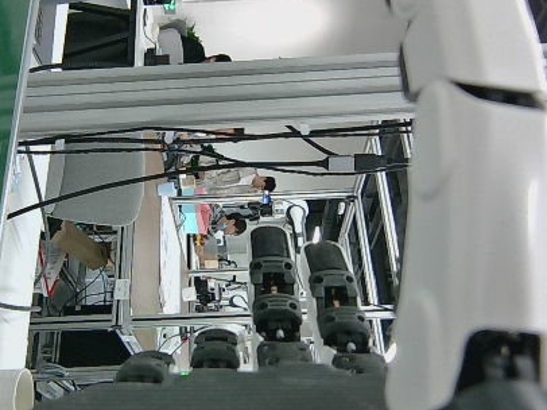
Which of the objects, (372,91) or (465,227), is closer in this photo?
(465,227)

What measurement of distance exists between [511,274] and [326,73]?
0.503 meters

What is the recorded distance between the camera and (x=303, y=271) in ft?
0.916

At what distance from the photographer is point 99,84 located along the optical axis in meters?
0.573

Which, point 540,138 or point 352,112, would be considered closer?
point 540,138

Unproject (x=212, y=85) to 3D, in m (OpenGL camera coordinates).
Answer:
(-0.057, 0.110, -0.574)

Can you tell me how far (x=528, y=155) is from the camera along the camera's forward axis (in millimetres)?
99

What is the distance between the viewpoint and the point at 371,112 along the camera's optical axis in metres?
0.586

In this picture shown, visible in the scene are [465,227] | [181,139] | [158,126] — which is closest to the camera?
[465,227]

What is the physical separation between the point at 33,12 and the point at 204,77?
17.1cm

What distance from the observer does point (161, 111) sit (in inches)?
22.32

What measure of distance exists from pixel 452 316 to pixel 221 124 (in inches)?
19.43

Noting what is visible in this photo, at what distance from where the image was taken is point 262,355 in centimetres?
22.8

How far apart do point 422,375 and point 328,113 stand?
1.621 feet

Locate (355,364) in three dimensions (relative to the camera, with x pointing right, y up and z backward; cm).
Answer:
(2.8, -5.4, -21.7)

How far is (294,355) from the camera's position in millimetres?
226

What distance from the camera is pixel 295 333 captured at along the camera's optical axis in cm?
23.4

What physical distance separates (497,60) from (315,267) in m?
0.173

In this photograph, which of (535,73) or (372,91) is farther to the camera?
(372,91)

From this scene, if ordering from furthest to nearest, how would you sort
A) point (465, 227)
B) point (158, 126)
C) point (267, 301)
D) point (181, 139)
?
point (181, 139) > point (158, 126) > point (267, 301) > point (465, 227)

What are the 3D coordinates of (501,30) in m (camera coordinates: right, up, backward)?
(0.037, 0.029, -0.106)

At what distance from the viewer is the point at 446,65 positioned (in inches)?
4.15

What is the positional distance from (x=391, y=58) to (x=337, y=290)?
1.261 ft
